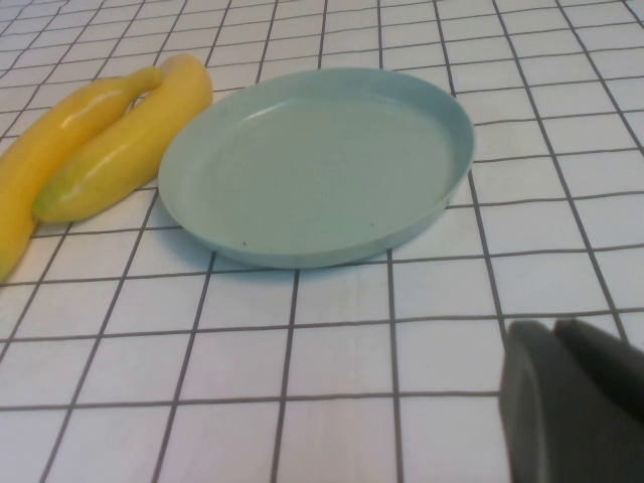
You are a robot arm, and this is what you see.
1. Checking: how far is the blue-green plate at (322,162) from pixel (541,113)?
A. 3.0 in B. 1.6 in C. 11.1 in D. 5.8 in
D.
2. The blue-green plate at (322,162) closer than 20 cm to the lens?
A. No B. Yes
A.
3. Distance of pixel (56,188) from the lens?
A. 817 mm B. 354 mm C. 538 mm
B.
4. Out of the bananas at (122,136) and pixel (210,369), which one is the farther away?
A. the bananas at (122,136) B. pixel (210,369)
A.
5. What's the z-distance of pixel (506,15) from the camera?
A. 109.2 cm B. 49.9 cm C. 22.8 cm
B.
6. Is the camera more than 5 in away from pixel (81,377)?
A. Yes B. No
A.
